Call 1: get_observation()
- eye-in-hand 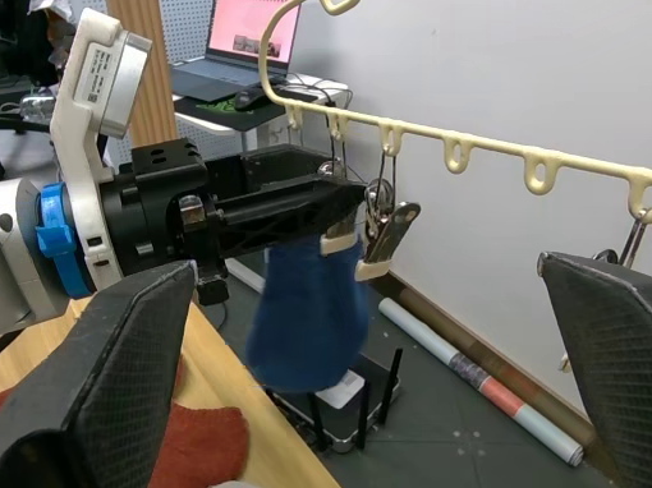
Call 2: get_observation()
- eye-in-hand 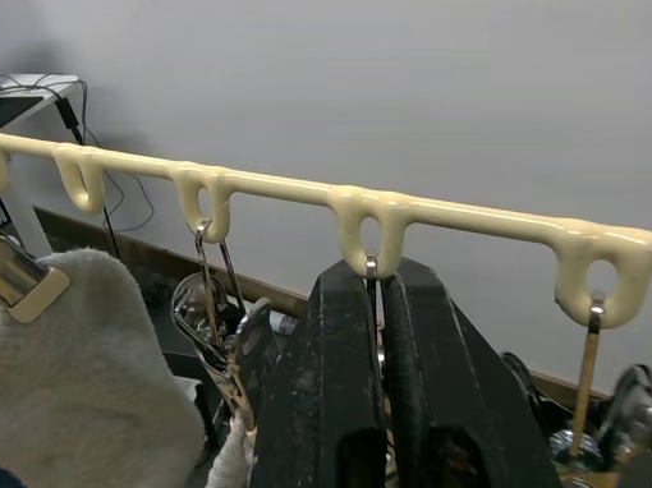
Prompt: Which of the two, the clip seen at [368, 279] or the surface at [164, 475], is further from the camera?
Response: the surface at [164, 475]

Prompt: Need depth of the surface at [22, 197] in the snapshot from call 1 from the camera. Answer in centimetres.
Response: 19.1 centimeters

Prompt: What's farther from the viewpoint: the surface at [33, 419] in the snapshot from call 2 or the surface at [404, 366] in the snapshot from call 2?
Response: the surface at [33, 419] in the snapshot from call 2

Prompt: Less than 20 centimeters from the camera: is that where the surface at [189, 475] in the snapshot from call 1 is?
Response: no

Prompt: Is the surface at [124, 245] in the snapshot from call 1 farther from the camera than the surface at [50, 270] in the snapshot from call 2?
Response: yes

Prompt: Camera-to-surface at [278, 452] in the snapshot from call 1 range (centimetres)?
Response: 36.2 centimeters

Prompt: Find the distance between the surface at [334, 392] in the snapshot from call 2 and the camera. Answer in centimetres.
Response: 6.2 centimeters

